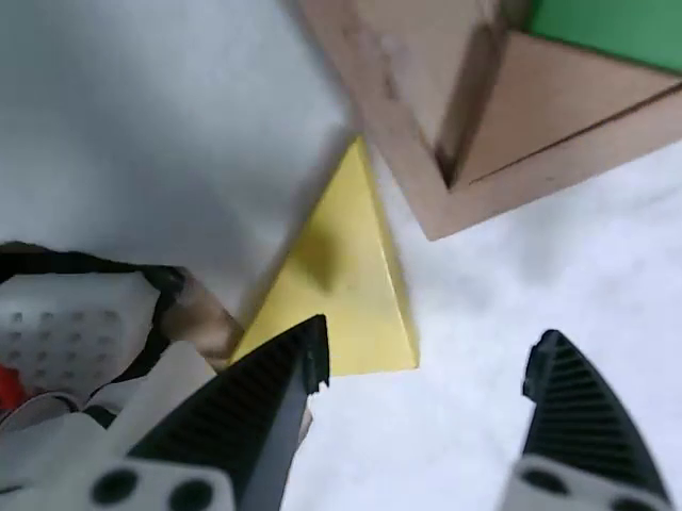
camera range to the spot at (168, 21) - 11.2 centimeters
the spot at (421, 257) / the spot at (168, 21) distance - 8.5 centimeters
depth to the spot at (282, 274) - 14.0 centimeters
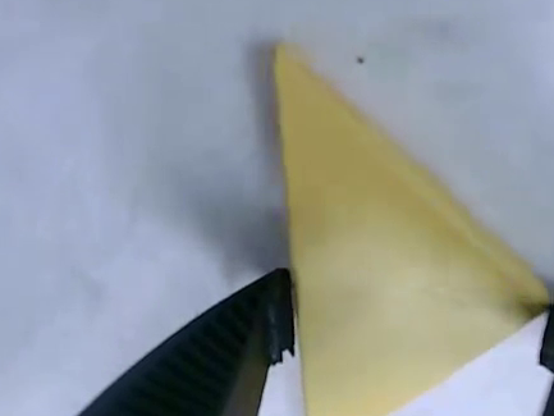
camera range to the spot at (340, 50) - 10.4 centimeters
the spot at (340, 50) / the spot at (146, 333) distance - 8.2 centimeters
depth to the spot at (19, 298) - 14.3 centimeters
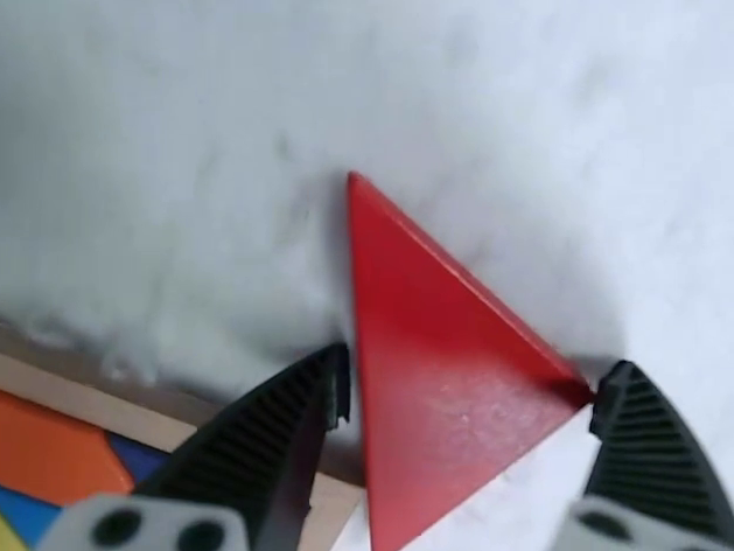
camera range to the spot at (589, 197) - 10.6 centimeters
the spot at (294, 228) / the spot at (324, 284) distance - 1.4 centimeters
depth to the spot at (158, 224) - 10.9 centimeters
